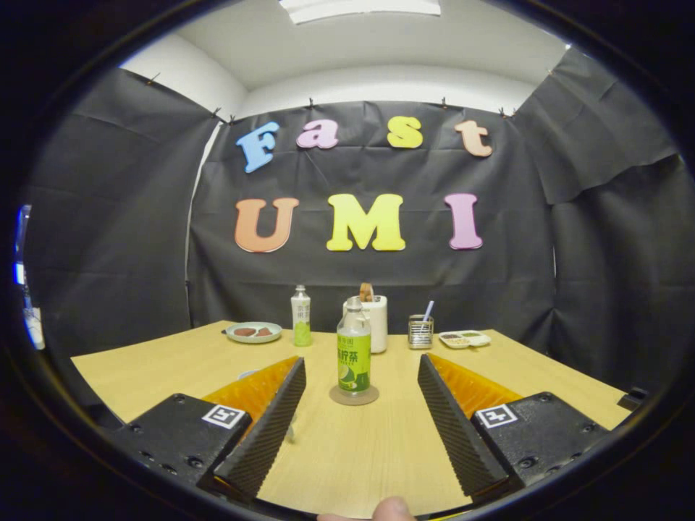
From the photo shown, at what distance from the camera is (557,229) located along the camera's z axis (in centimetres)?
71.4

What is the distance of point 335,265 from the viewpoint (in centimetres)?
98.6

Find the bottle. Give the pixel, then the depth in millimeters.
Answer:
(354, 352), 368 millimeters

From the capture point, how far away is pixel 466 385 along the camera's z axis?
0.09 m

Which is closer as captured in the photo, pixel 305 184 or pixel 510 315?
pixel 510 315

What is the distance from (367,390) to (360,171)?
101.6 cm

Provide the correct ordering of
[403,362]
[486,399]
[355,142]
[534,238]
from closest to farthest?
1. [486,399]
2. [403,362]
3. [534,238]
4. [355,142]

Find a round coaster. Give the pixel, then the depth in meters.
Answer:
(354, 396), 0.358 meters

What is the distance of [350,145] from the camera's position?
105.1 centimetres

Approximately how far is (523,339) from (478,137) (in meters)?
1.17

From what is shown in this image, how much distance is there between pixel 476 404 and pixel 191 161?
1564mm

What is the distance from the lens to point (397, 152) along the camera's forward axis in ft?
3.34

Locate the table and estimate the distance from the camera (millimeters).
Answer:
(184, 362), 427 millimeters

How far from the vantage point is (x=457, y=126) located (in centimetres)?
96.1

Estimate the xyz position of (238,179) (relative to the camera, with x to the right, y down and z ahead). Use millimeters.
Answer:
(-602, -504, 1103)

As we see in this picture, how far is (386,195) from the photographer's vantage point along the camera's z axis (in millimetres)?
1014

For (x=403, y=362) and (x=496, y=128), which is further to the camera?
(x=496, y=128)

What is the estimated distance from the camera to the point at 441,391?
88 mm

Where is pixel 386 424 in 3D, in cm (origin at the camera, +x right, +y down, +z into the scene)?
(5.4, 28.8, 26.6)

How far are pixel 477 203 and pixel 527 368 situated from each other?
2.718 feet
